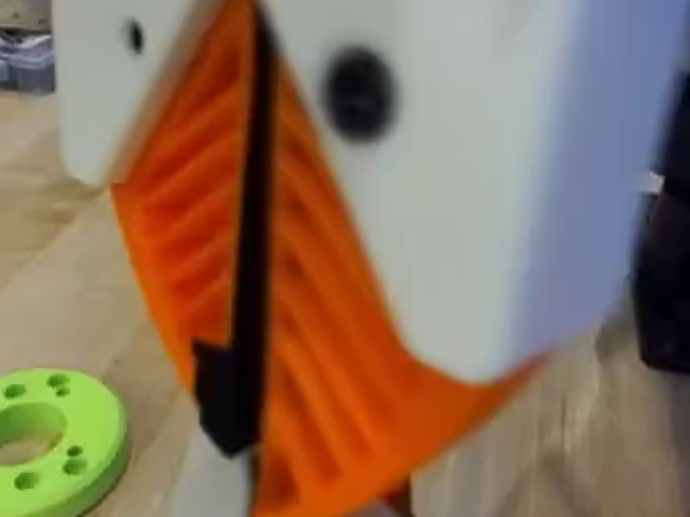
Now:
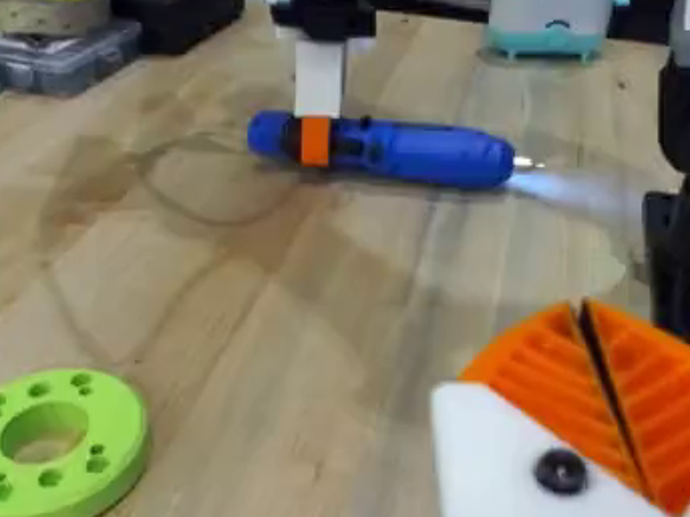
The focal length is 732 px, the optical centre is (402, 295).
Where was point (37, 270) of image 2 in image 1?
[12, 270]
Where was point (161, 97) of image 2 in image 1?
hidden
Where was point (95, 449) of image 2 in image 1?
[73, 451]
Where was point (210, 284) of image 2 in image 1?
hidden
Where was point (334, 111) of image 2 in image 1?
hidden
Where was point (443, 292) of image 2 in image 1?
hidden
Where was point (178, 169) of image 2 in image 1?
hidden
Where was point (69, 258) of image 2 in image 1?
[45, 257]
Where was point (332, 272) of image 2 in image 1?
hidden
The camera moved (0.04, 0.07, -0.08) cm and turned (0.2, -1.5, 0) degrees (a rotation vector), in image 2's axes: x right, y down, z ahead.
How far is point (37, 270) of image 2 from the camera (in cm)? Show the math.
Match in image 1: (12, 270)
Lens distortion: small
With the camera's turn undone = (12, 270) rotated by (-0.2, 1.5, 0) degrees = (36, 273)
Shift in y = 273 − 270 = 3 px, too small to triangulate
Estimated depth ≈ 46.1 cm
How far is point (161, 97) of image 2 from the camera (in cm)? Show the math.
Match in image 1: hidden, so can't triangulate
Estimated depth ≈ 68.1 cm
